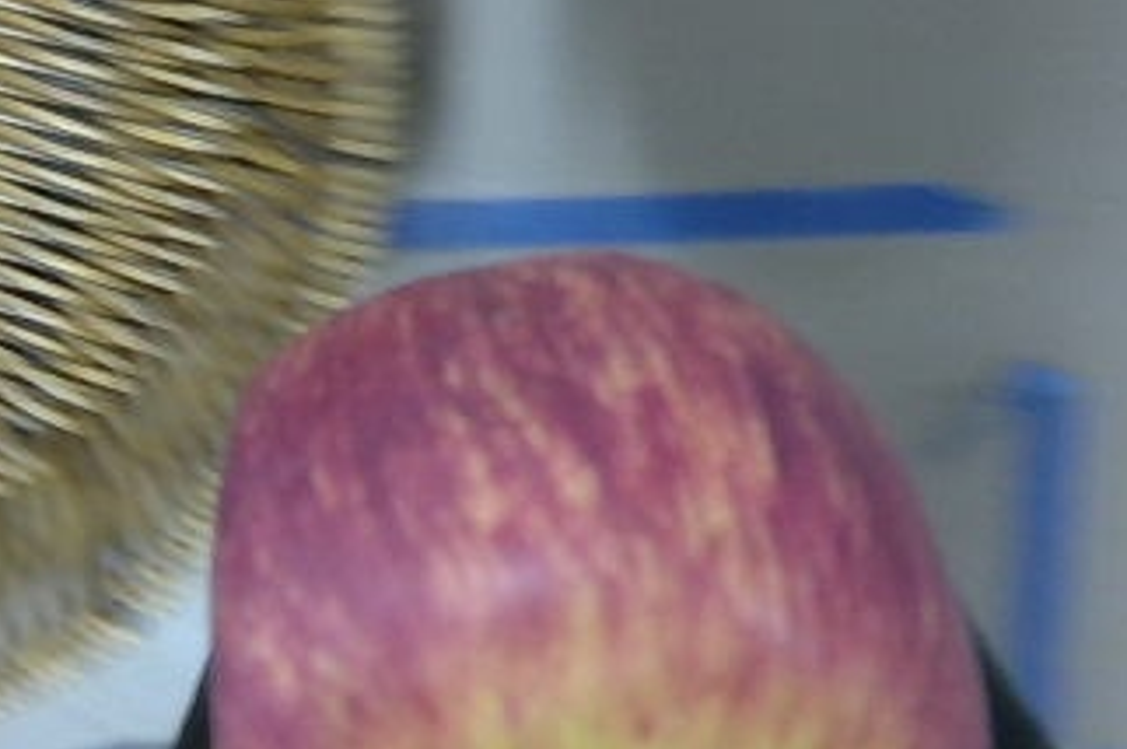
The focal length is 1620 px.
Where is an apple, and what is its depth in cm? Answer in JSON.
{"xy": [596, 663], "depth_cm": 9.8}
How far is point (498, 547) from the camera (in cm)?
10.1
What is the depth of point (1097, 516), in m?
0.311
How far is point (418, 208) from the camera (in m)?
0.310
